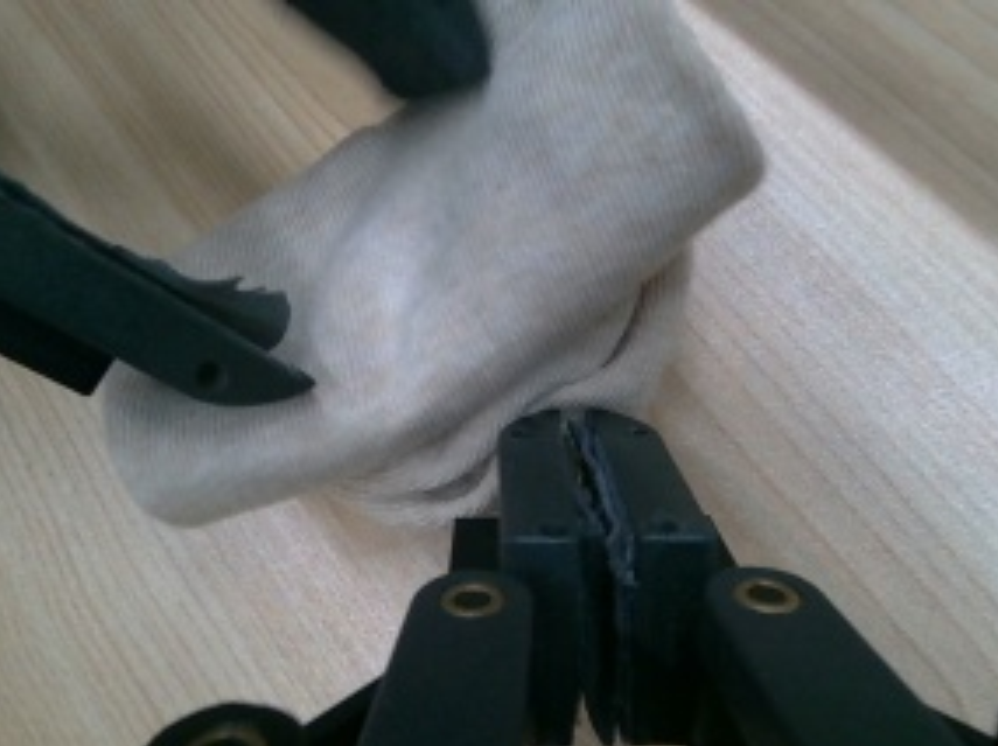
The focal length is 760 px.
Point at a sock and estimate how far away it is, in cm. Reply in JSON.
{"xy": [467, 246], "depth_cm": 9.0}
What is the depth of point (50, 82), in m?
0.154
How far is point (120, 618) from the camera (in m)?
0.123
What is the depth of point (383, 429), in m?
0.094
